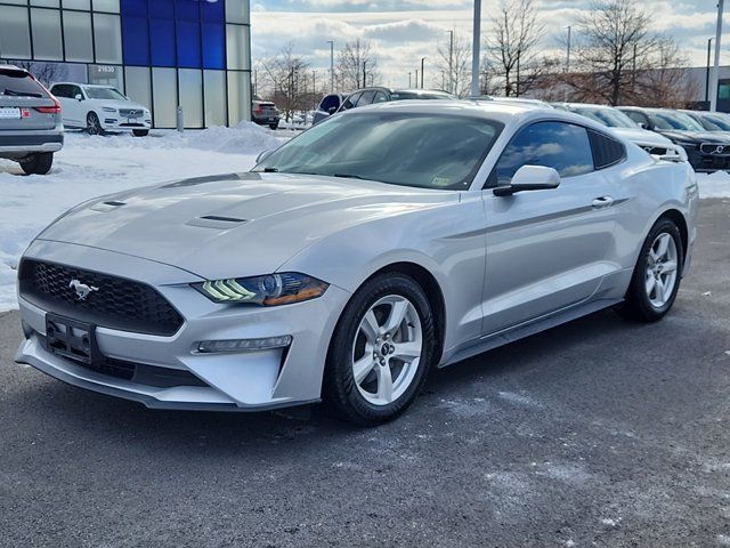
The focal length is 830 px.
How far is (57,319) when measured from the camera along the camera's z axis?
12.1ft

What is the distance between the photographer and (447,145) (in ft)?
15.5

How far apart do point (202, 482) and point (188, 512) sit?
0.83 ft

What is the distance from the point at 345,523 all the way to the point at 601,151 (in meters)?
3.50

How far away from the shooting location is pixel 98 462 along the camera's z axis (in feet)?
11.3

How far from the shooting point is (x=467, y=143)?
4703 millimetres

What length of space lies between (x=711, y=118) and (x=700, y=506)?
22.5 m

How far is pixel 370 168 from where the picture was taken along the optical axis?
4754mm

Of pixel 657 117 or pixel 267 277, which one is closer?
pixel 267 277

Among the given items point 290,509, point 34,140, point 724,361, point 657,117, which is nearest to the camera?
point 290,509

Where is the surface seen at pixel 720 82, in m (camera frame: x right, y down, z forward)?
(33.83, -18.19, 79.12)

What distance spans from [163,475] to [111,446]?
0.39 meters

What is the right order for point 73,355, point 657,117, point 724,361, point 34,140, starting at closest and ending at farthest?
point 73,355 < point 724,361 < point 34,140 < point 657,117

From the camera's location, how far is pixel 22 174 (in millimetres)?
14281

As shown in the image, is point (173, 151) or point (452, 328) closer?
point (452, 328)

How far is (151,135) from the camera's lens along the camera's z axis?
2797cm

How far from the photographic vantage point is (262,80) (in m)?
62.4

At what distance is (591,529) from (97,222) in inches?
103

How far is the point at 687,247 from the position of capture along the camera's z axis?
6242mm

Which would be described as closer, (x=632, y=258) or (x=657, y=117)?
(x=632, y=258)

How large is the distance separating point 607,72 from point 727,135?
806 inches

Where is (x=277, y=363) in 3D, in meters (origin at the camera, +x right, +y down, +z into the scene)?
(-0.36, 0.37, 3.46)

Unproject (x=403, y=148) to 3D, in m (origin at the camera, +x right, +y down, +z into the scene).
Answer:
(0.22, -0.72, 4.81)
